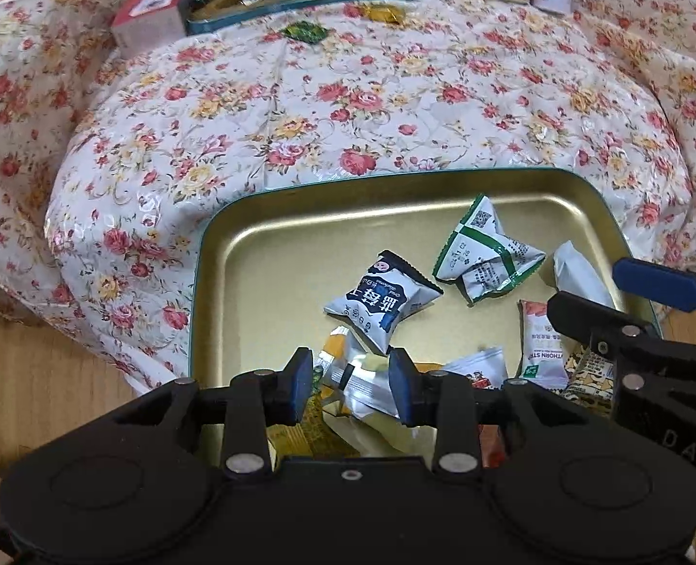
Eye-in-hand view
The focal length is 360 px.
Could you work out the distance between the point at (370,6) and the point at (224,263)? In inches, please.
roughly 14 in
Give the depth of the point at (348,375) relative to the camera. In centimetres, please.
roughly 20 cm
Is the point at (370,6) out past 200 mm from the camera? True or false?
true
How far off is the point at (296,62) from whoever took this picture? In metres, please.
roughly 0.31 m
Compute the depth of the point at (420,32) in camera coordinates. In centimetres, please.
roughly 33 cm
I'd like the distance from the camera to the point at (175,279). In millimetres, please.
roughly 286 mm
